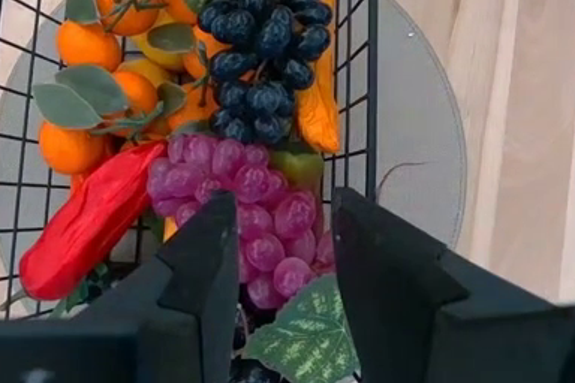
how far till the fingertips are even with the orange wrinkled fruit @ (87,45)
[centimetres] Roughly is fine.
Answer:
22
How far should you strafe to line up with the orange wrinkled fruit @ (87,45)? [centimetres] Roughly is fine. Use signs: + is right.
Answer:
-11
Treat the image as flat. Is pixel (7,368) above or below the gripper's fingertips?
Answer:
below
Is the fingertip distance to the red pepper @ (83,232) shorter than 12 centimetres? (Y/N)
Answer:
N
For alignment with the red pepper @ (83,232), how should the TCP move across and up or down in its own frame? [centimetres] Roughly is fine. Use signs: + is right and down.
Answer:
-10, 10
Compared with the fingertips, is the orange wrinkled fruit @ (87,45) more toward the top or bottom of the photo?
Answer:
top
